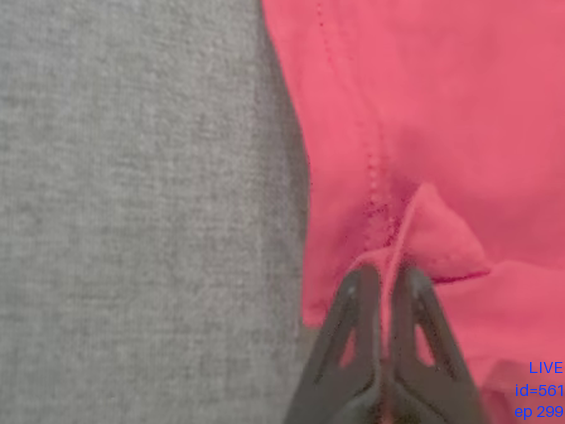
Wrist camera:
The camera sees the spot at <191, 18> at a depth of 130 mm.
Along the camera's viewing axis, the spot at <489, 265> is 134 mm out.
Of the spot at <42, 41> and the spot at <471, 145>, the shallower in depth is the spot at <42, 41>.
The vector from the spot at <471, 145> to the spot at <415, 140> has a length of 18 mm.
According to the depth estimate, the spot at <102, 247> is 115 mm from the camera.
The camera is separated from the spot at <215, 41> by 131 mm.
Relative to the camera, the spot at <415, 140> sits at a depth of 134 mm.
